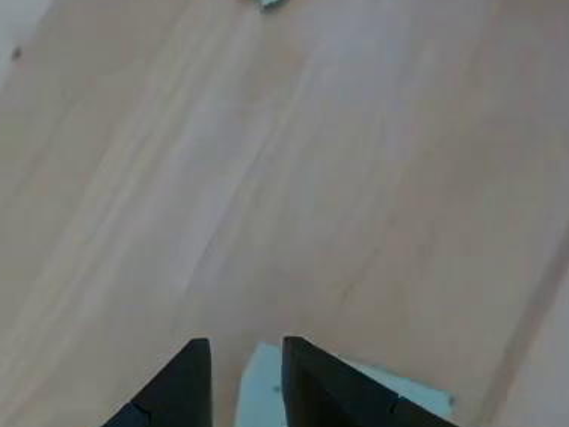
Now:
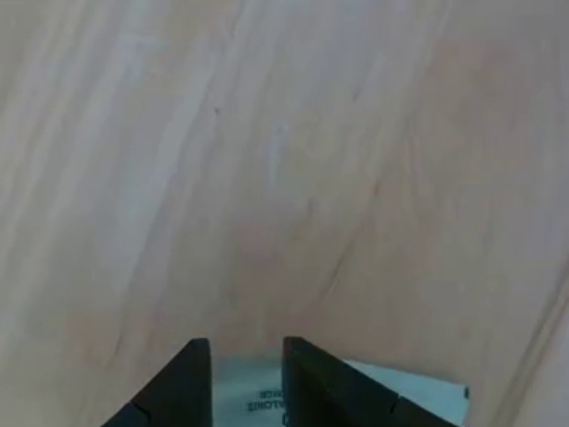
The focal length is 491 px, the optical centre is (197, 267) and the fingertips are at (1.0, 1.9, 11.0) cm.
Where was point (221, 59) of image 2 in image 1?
[277, 118]
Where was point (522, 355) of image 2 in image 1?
[498, 371]
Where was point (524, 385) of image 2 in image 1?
[499, 397]
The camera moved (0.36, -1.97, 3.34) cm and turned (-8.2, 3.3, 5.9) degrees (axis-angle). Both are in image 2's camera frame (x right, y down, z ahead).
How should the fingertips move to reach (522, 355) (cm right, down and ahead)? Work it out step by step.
In image 1: (498, 371)
Lens distortion: small
Without the rotation = (498, 371) rotated by (8.2, -3.3, -5.9) degrees = (461, 269)
Disparity in y = 269 - 355 = -86 px
Pixels from centre = 269 - 267 = 2 px
Depth = (focal length · move down - pixels from centre · move ahead) / disparity = (491 · (-1.97) - 2 · 3.34) / (-86) = (-967.27 - 6.68) / (-86) = -973.95 / (-86) = 11.3 cm
Right of the camera = (x - centre x) · depth / focal length = (522 - 197) · 11.3 / 491 = 7.5 cm
Down from the camera = (y - centre y) · depth / focal length = (355 - 267) · 11.3 / 491 = 2.0 cm
From the fingertips = (right, down, depth) - fingertips = (7.5, 2.0, 11.3) - (1.0, 1.9, 11.0) = (6.5, 0.1, 0.3) cm
Between the fingers? no
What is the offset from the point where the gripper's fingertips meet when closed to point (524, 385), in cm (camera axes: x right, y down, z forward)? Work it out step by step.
In image 1: (499, 397)
Lens distortion: small
Without the rotation = (499, 397) rotated by (8.2, -3.3, -5.9) degrees = (463, 293)
Disparity in y = 293 - 385 = -92 px
Pixels from centre = 293 - 267 = 26 px
Depth = (focal length · move down - pixels from centre · move ahead) / disparity = (491 · (-1.97) - 26 · 3.34) / (-92) = (-967.27 - 86.84) / (-92) = -1054.11 / (-92) = 11.5 cm
Right of the camera = (x - centre x) · depth / focal length = (524 - 197) · 11.5 / 491 = 7.7 cm
Down from the camera = (y - centre y) · depth / focal length = (385 - 267) · 11.5 / 491 = 2.8 cm
From the fingertips = (right, down, depth) - fingertips = (7.7, 2.8, 11.5) - (1.0, 1.9, 11.0) = (6.7, 0.9, 0.5) cm
Between the fingers? no
